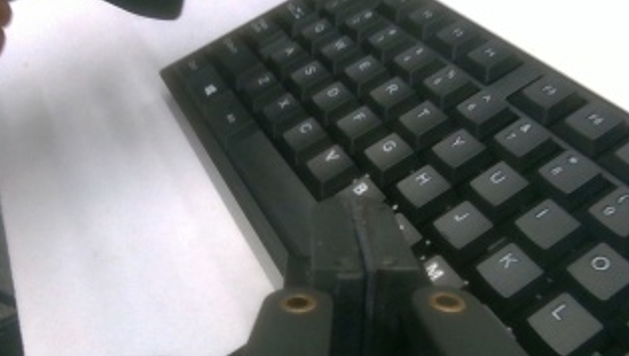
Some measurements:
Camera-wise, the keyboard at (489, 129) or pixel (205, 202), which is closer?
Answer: keyboard at (489, 129)
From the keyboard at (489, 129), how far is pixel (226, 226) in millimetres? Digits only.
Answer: 106
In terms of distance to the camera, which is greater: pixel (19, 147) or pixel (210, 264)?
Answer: pixel (19, 147)
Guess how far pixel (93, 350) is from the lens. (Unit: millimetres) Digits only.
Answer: 152
